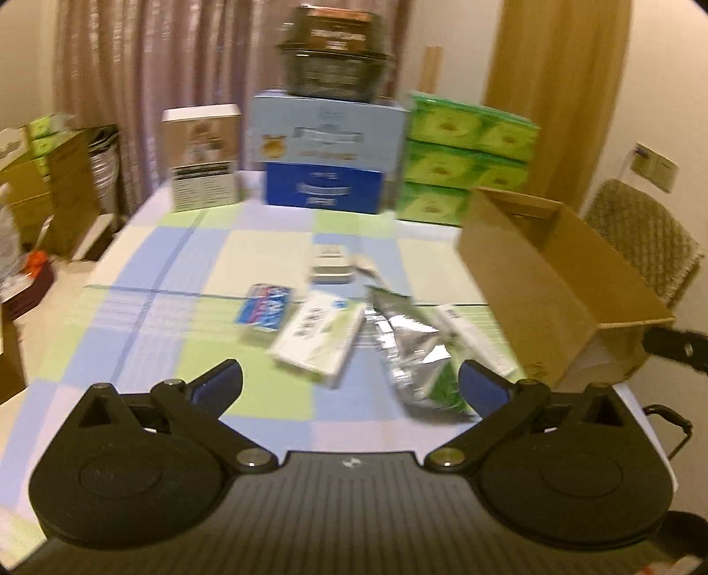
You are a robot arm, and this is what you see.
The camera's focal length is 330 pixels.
depth from camera for the open cardboard box at x=562, y=283
I need it in cm. about 30.4 centimeters
depth from camera for the small white stacked case at x=329, y=265
I need it in cm. about 44.7 centimeters
depth from camera for the spot at x=438, y=21
I need it in cm. about 86.5 centimeters
depth from camera for the white carton at x=203, y=157
I need it in cm. about 51.6 centimeters
